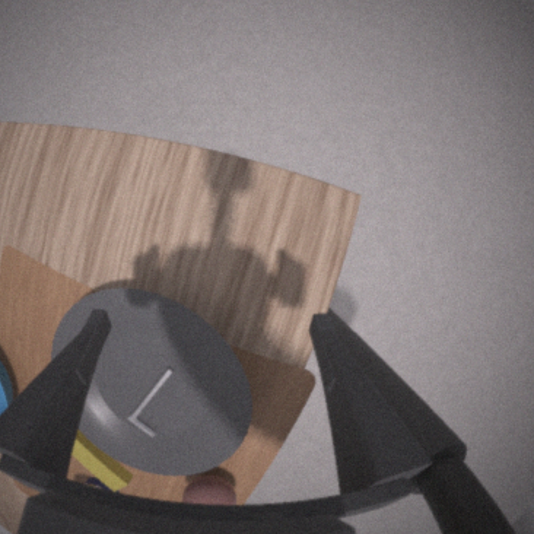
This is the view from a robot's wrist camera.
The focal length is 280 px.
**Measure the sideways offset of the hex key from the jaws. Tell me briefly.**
Maybe 68 mm left.

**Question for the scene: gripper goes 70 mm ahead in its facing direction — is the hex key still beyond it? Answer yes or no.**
no

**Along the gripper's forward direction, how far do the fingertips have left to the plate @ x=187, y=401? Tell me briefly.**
48 mm more.

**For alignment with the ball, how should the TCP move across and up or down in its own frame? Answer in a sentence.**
It needs 11 mm left and 215 mm down.

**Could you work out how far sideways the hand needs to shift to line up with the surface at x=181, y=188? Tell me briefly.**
Estimate: 32 mm left.

